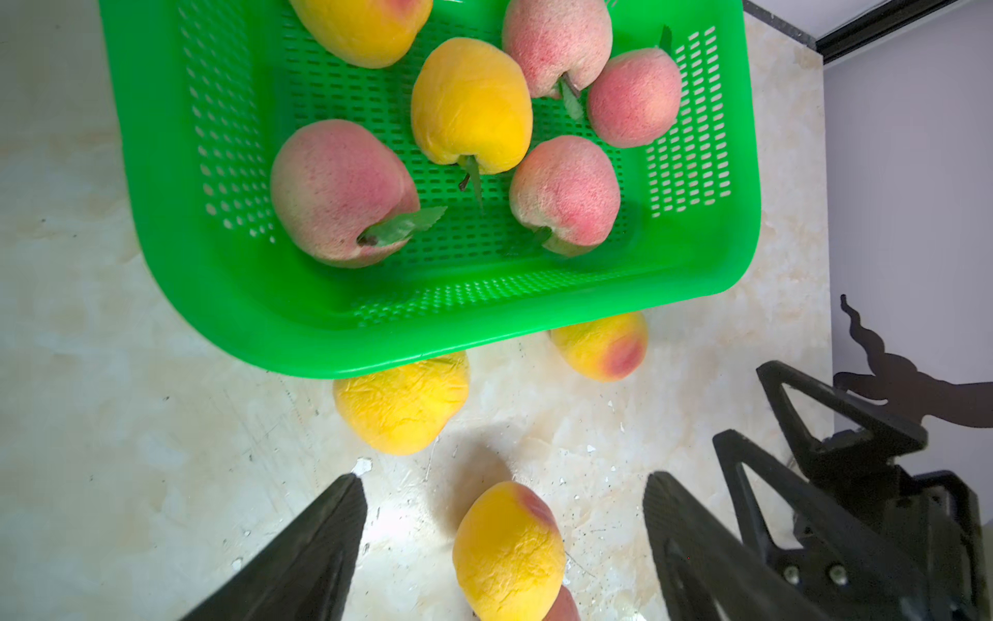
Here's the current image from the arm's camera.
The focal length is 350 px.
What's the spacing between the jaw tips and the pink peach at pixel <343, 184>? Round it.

Roughly 6 in.

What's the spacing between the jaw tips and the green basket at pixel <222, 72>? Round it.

Roughly 8 in.

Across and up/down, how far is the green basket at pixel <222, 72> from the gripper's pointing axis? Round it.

Left: 5 in, then up: 4 in.

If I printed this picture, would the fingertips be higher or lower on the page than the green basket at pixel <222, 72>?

Lower.

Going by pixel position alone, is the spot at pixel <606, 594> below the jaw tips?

Yes.

